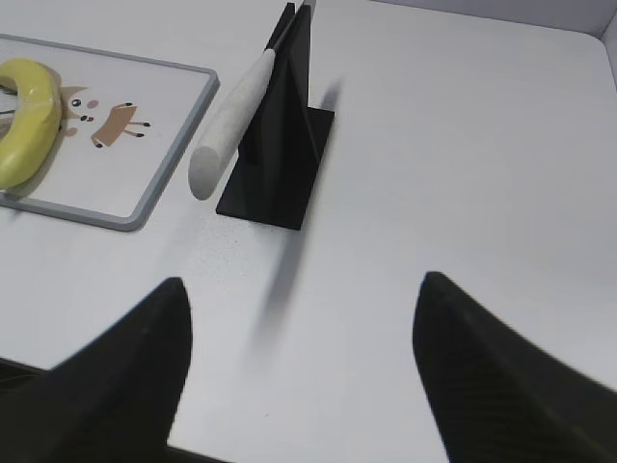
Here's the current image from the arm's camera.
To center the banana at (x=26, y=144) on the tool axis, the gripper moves 9.3 inches to the left and 1.7 inches down.
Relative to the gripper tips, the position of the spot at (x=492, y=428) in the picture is lower.
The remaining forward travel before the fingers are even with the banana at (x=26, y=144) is 12.1 inches.
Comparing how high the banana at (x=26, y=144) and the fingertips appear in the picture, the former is higher.
